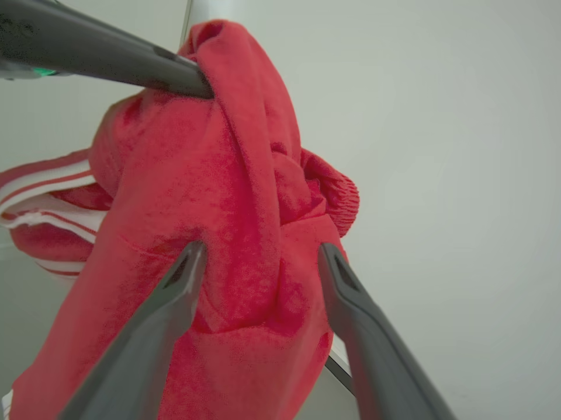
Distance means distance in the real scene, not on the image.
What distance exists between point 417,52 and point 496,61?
116 mm

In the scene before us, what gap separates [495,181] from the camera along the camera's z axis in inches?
17.73

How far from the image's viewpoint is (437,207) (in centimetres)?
50.2

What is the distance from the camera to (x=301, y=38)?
599 millimetres

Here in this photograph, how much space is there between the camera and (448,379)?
0.508 meters

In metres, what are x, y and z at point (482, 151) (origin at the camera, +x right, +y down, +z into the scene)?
(0.312, -0.090, 0.456)

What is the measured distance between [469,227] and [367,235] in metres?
0.168

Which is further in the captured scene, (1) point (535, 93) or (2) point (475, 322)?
(2) point (475, 322)

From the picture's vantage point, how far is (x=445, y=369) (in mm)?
512

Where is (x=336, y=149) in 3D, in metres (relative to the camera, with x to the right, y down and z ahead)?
(0.108, -0.120, 0.579)

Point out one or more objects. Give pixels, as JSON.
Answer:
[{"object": "clothing", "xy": [237, 174]}]

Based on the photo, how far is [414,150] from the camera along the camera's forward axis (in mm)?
511

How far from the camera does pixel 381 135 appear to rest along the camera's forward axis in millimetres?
538

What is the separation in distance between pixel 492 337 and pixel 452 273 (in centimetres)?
12.2

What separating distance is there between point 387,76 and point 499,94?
0.574 feet

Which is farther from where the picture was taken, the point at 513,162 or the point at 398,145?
the point at 398,145

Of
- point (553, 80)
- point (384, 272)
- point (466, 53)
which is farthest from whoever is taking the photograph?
point (384, 272)

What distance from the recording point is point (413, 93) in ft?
1.651
